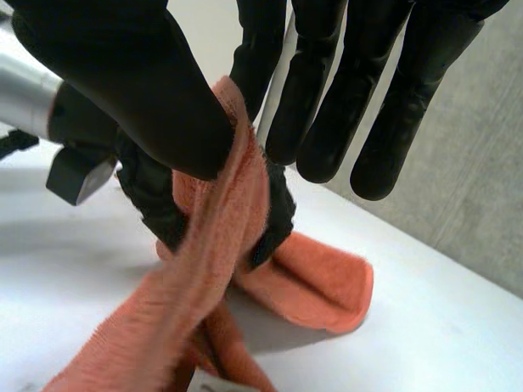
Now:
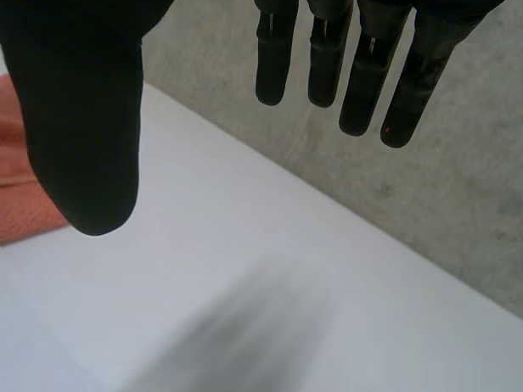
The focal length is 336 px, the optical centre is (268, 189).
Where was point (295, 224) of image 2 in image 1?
[475, 320]
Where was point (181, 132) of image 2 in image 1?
[330, 213]
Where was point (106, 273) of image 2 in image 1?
[319, 377]
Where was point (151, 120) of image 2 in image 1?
[301, 202]
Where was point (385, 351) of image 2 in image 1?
out of view
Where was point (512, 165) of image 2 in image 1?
out of view
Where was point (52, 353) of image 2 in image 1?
out of view
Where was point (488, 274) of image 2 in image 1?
out of view
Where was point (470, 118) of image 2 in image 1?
out of view
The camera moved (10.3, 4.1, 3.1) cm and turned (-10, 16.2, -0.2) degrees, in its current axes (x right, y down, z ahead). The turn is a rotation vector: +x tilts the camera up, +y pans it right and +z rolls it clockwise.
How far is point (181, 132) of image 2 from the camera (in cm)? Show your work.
In image 1: (330, 213)
Lens distortion: small
Without the rotation = (330, 213) rotated by (10, -16.2, 0.2) degrees = (234, 154)
Parallax in x = 234 - 181 = 53 px
Pixels from centre = 234 - 268 = -34 px
Depth = (focal length * move right - pixels from centre * move ahead) / parallax = (336 * 10.3 - (-34) * 3.1) / 53 = (3460.8 - (-105.4)) / 53 = 3566.2 / 53 = 67.3 cm
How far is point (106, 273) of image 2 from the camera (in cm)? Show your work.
In image 1: (319, 377)
Lens distortion: small
Without the rotation = (319, 377) rotated by (10, -16.2, 0.2) degrees = (222, 306)
Parallax in x = 222 - 106 = 116 px
Pixels from centre = 222 - 268 = -46 px
Depth = (focal length * move right - pixels from centre * move ahead) / parallax = (336 * 10.3 - (-46) * 3.1) / 116 = (3460.8 - (-142.6)) / 116 = 3603.4 / 116 = 31.1 cm
